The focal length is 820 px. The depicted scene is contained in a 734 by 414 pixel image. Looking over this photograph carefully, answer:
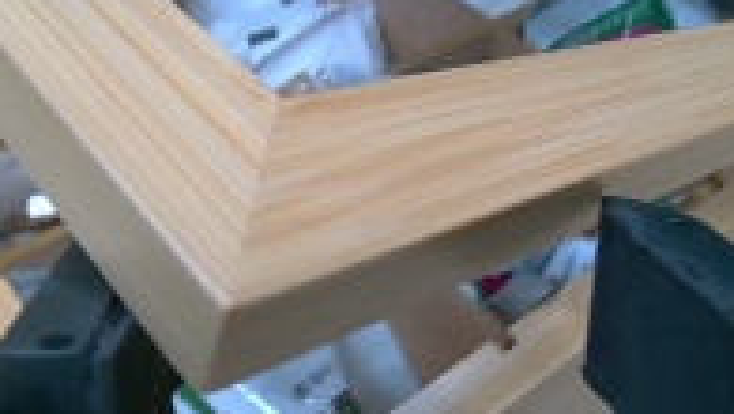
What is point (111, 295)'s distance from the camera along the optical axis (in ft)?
0.253

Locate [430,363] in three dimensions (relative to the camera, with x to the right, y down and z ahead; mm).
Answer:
(13, 31, 165)

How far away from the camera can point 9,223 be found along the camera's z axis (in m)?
0.210

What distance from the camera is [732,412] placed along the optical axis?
7.4cm

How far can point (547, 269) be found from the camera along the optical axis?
0.560 ft

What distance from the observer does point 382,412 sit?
15.9 centimetres

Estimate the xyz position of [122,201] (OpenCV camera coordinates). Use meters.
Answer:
(-0.022, -0.001, 0.073)

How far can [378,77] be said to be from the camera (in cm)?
24.7

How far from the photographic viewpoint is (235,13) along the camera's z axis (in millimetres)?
228

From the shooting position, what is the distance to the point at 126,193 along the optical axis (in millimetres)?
72

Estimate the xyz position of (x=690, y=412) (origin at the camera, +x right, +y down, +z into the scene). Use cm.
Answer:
(3.1, 2.0, 8.0)

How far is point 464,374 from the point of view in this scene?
14.8 centimetres

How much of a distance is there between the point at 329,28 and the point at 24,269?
11.8 cm
